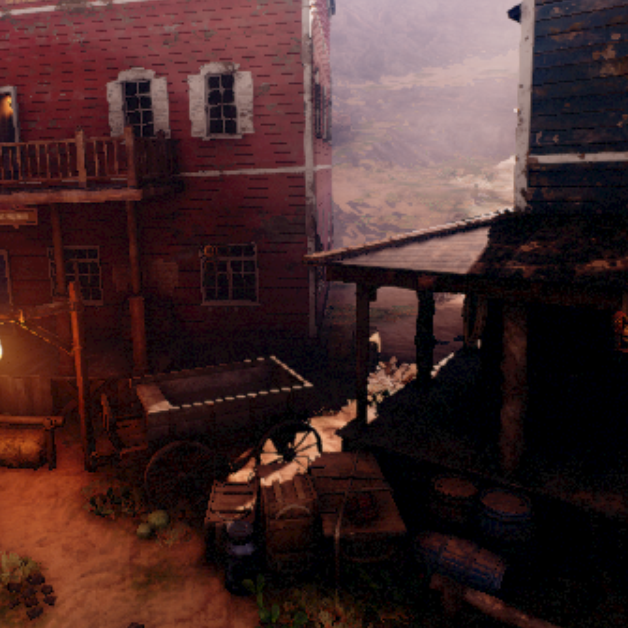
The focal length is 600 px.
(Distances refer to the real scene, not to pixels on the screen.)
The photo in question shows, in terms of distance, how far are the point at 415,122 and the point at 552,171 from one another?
4235 centimetres

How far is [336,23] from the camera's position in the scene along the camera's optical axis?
63149 millimetres

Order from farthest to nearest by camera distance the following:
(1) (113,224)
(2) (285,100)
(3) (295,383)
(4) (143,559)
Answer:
(1) (113,224), (2) (285,100), (3) (295,383), (4) (143,559)

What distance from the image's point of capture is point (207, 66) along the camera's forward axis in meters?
13.1

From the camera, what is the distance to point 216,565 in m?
8.05

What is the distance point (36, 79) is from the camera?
13396 millimetres

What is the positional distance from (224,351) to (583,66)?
9.73 m

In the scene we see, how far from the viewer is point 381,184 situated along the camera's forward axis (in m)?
38.7

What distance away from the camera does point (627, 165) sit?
8.46 m

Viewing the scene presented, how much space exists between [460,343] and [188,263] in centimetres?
806

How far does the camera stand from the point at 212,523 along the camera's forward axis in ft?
26.2

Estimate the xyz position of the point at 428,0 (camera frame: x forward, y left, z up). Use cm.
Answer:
(6489, -1202, 3391)

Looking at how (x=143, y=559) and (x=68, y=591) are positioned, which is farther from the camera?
(x=143, y=559)

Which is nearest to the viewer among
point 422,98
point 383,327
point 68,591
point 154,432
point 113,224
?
point 68,591

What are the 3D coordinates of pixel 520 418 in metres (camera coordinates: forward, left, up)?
(8.16, -2.54, -1.29)

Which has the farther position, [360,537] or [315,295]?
[315,295]

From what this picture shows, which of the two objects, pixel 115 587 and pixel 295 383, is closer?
pixel 115 587

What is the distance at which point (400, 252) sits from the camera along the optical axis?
8.59 m

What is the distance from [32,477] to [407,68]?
57.5 meters

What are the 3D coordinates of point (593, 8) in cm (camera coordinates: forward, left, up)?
(822, -361, 404)

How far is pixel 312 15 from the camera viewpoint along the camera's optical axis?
1398cm

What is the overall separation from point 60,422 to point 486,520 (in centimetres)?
695

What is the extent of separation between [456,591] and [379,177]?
36.1 meters
